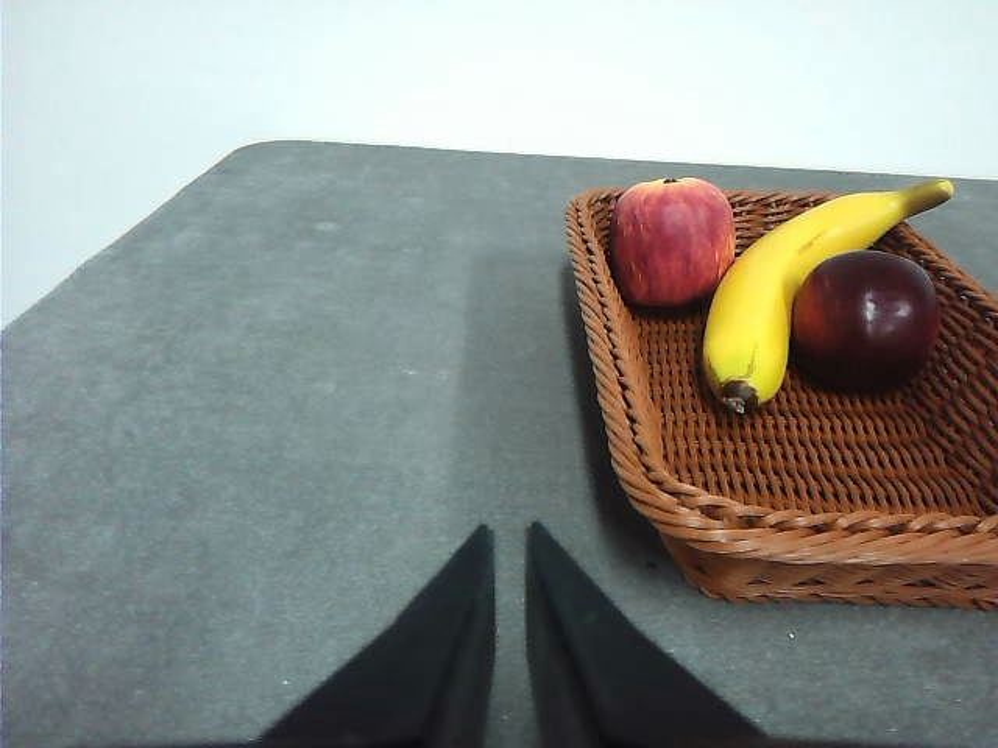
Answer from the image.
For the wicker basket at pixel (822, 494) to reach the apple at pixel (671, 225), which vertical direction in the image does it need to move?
up
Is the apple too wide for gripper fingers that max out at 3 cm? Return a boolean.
true
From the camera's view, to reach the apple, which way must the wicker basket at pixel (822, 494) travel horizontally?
left
